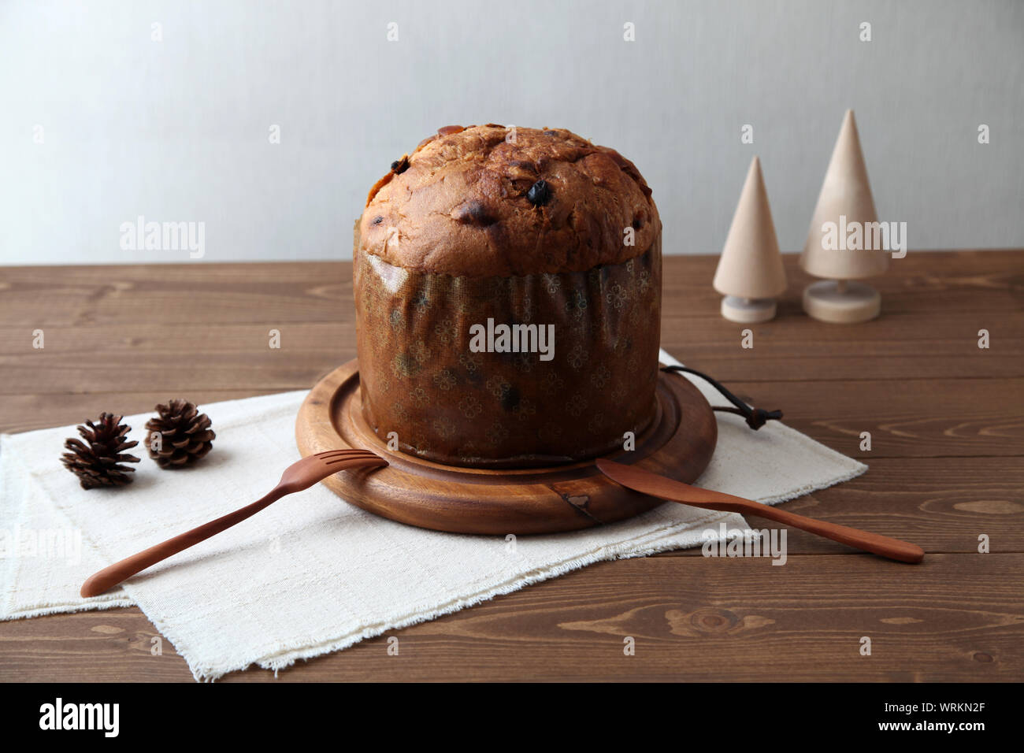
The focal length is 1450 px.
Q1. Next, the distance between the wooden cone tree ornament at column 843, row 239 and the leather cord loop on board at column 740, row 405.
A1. Close to 21.6 cm.

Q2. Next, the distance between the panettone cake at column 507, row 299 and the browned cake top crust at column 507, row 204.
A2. Close to 4.7 cm.

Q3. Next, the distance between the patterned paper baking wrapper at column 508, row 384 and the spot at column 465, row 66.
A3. Close to 56.3 cm.

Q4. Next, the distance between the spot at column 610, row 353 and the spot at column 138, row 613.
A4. Close to 26.3 cm.

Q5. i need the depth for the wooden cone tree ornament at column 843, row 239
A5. That's 100.1 cm.

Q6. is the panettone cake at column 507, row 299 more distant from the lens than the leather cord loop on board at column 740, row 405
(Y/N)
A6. N

